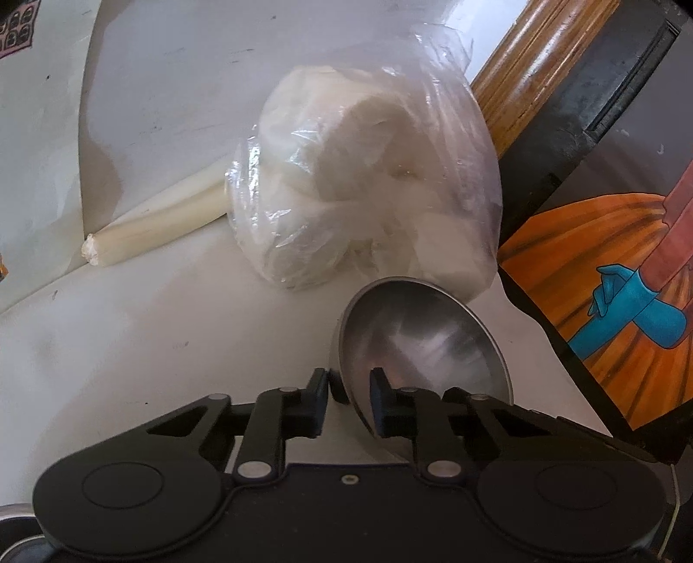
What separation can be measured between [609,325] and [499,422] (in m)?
0.625

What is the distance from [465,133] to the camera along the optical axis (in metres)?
0.149

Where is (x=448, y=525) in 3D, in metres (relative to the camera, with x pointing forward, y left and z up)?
(0.044, -0.017, -0.039)

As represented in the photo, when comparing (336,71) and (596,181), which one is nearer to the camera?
(336,71)

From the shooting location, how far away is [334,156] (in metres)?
0.146

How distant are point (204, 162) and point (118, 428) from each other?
6.91 inches

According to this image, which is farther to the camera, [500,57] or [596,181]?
[596,181]

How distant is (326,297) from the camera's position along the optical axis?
0.762ft

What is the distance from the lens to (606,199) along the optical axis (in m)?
0.402

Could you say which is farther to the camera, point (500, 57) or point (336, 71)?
point (500, 57)

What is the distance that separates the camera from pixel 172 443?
0.063 metres

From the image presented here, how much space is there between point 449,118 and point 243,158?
11.3cm

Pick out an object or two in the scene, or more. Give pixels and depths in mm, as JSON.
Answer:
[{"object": "steel bowl", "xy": [425, 342], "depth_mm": 202}, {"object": "dark-framed orange painting", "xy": [607, 269], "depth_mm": 450}, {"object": "wooden post", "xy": [533, 65], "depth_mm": 226}, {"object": "white candle", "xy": [156, 234], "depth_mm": 177}]

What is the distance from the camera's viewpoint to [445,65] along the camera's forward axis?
0.141m

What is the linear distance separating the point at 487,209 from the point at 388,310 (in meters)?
0.087

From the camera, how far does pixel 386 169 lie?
0.164 meters

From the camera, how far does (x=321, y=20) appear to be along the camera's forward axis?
16.1cm

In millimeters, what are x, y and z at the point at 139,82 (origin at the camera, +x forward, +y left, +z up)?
(110, 106, 109)
